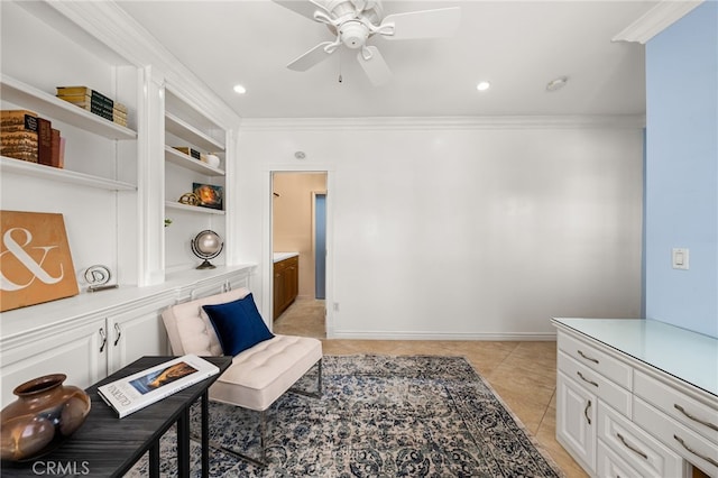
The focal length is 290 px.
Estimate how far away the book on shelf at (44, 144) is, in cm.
146.9
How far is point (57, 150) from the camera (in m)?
1.528
